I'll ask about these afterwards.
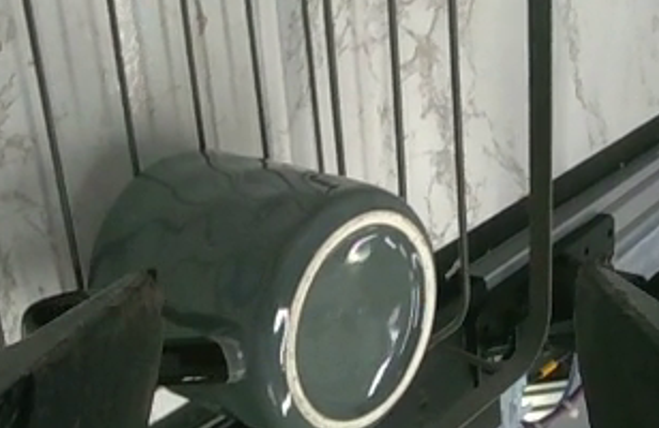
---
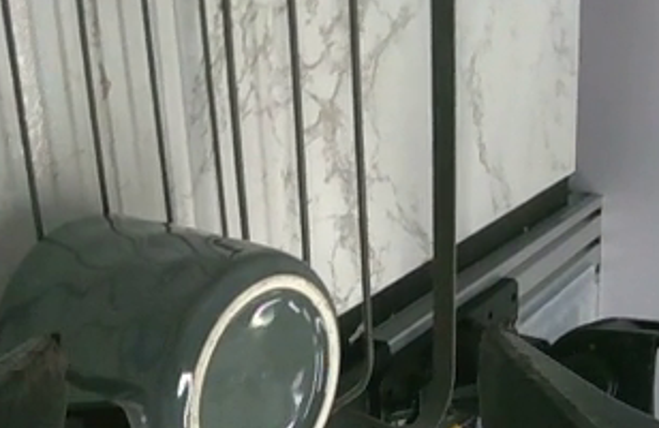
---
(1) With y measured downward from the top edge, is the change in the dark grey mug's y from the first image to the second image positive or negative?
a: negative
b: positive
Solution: b
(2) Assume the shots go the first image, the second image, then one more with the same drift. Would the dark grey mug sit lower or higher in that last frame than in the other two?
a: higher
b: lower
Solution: b
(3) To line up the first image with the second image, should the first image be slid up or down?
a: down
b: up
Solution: a
